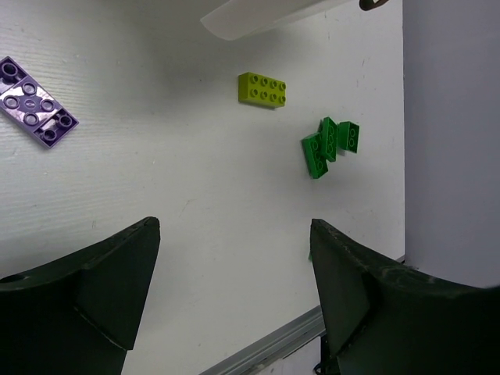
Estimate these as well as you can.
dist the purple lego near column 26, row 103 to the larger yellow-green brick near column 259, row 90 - 24.1 cm
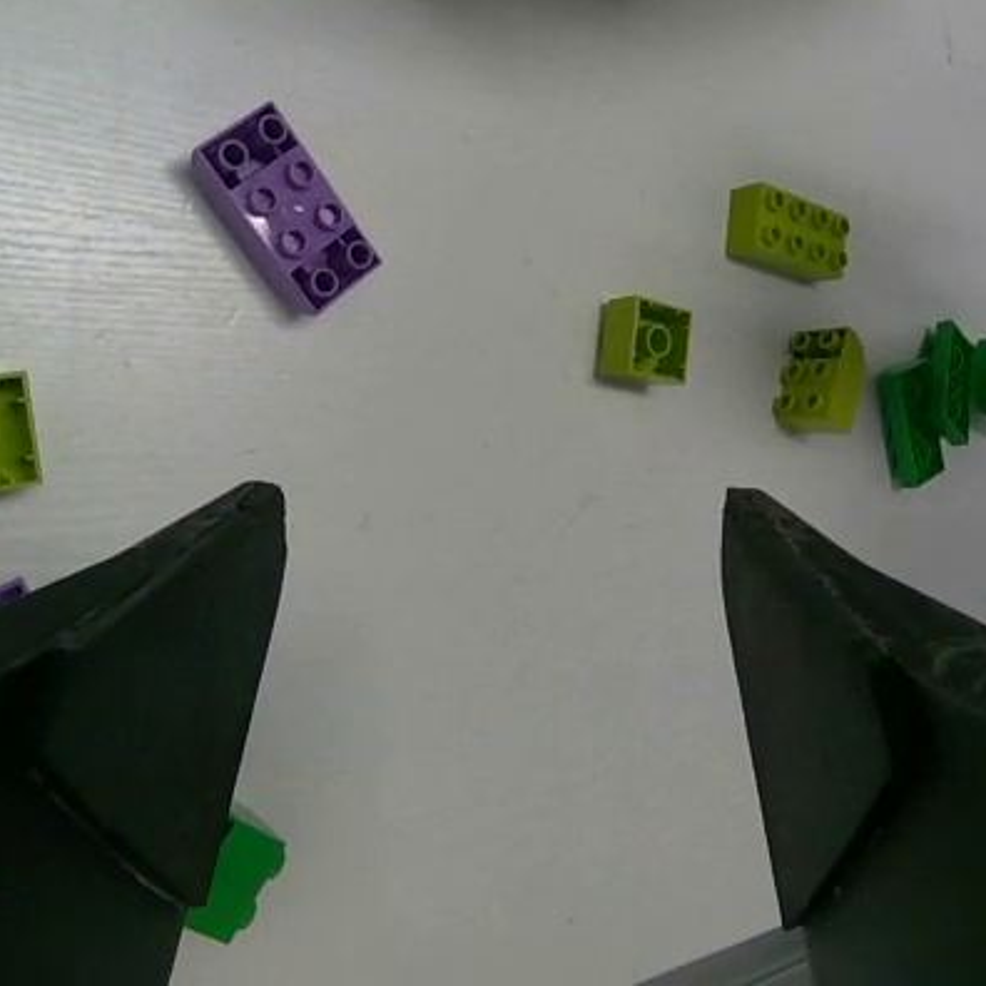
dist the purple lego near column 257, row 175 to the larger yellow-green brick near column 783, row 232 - 24.7 cm
